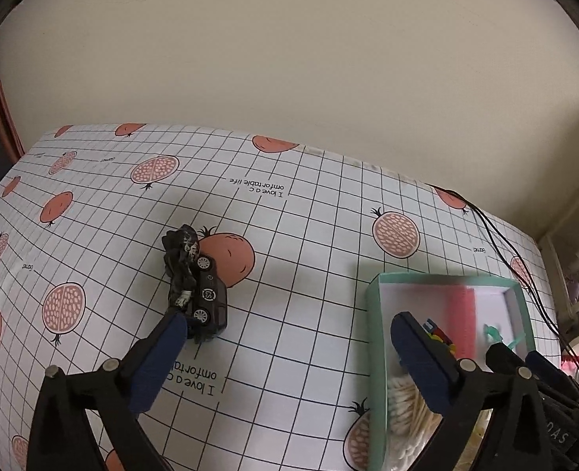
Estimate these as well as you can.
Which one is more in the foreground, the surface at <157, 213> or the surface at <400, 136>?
That's the surface at <157, 213>.
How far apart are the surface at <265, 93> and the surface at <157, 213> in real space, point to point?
My estimate is 24.4 cm.
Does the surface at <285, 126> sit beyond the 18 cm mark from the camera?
Yes.
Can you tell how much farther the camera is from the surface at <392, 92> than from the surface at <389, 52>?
It's 4.4 cm deeper.
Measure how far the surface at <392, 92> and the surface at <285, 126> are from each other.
17.9 cm or so.
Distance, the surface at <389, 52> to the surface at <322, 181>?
Somewhere around 21.8 cm.
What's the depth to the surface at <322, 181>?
30.2 cm from the camera.
